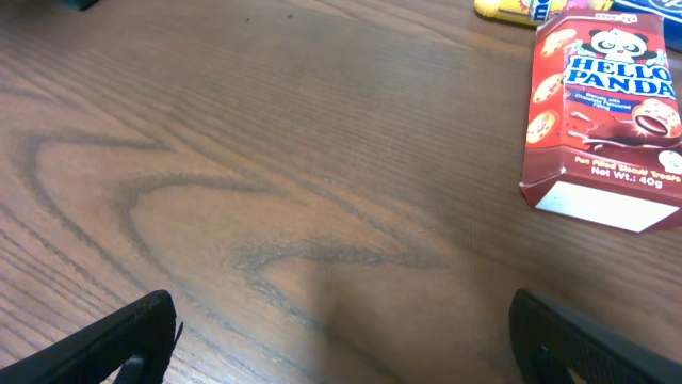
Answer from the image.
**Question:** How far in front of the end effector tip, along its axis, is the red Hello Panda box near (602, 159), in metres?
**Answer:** 0.092 m

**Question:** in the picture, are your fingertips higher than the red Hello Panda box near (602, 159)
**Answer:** no

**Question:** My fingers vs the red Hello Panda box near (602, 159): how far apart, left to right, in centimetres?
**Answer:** right by 13.2 cm

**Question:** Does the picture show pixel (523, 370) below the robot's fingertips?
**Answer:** yes

